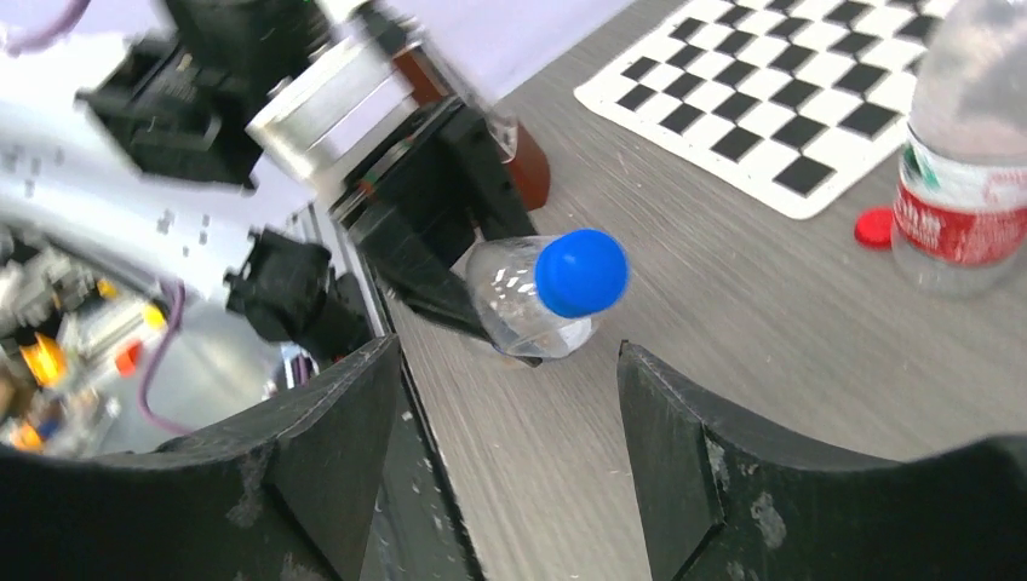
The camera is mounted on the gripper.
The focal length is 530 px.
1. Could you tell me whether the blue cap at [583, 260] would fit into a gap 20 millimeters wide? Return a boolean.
False
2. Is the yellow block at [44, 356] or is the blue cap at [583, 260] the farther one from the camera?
The yellow block
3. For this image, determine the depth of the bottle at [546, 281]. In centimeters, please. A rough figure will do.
18 centimeters
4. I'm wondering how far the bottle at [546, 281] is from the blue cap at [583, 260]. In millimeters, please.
15 millimeters
